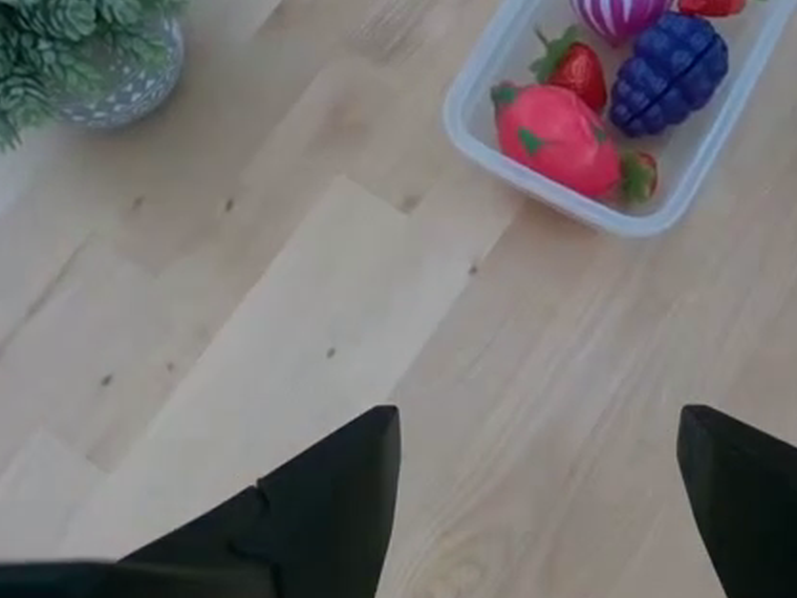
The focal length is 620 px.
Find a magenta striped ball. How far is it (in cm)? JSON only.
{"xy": [618, 20], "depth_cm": 31.0}
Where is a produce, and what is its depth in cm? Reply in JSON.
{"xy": [671, 73], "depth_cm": 29.5}
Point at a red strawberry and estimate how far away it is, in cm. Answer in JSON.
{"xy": [566, 67], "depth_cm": 31.2}
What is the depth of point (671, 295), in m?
0.319
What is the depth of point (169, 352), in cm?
31.9
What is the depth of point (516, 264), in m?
0.324
